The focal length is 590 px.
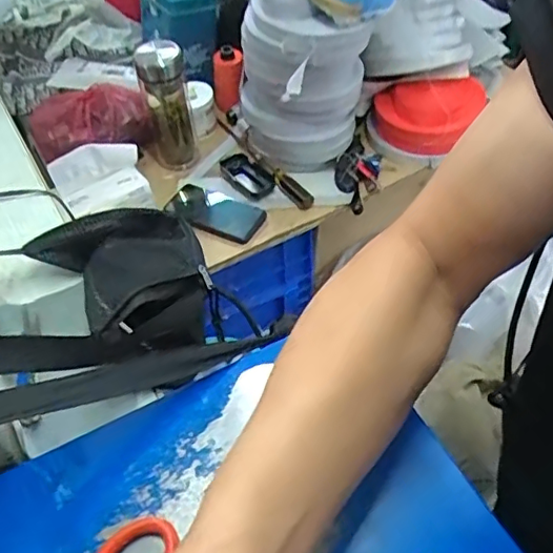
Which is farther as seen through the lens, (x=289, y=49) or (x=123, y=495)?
(x=289, y=49)

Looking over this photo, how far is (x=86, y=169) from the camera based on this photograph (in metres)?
0.925

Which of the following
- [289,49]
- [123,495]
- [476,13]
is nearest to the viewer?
[123,495]

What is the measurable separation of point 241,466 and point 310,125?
2.698 ft

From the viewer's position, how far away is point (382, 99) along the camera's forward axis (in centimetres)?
103.4

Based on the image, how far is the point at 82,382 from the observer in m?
0.373

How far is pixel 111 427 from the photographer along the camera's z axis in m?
0.418

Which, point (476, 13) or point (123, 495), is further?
point (476, 13)

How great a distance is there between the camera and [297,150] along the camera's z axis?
1039 millimetres

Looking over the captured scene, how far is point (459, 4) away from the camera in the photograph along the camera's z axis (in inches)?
43.53

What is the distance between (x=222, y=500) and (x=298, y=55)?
2.406ft

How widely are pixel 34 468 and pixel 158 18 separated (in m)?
0.986

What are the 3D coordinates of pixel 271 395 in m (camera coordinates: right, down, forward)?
(-0.003, 0.063, 0.312)

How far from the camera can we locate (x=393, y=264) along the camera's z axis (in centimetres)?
34.3

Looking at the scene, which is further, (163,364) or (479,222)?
(163,364)

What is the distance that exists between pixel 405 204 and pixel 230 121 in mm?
381

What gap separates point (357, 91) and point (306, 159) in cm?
14.2

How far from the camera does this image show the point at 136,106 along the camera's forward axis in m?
1.057

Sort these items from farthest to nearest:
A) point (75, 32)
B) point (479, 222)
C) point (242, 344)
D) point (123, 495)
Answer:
1. point (75, 32)
2. point (242, 344)
3. point (123, 495)
4. point (479, 222)

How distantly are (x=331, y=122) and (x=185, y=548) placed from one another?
2.835ft

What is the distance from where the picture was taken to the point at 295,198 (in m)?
0.967

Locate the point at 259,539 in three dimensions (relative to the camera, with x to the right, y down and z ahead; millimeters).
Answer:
(-7, 113, 253)

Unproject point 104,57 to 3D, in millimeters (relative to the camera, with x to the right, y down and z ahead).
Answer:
(-361, -461, 1242)
